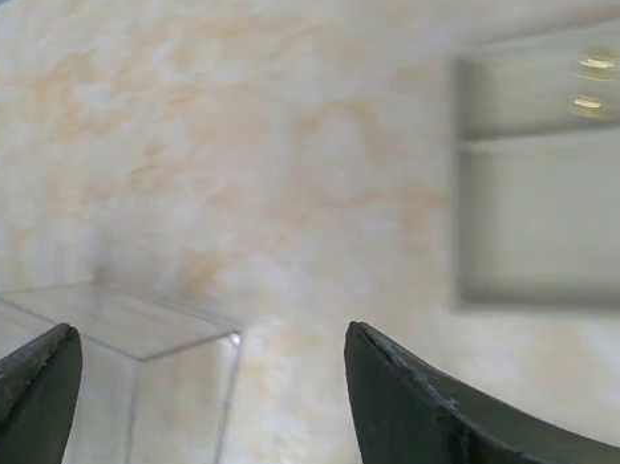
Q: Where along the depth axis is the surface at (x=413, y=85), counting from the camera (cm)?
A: 33.6 cm
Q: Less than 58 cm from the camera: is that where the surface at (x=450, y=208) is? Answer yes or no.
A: yes
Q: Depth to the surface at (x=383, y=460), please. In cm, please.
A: 11.7 cm
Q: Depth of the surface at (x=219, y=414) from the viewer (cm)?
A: 39.4 cm
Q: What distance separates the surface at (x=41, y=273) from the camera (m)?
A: 0.468 m
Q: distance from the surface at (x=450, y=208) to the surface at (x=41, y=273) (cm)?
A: 34.0 cm
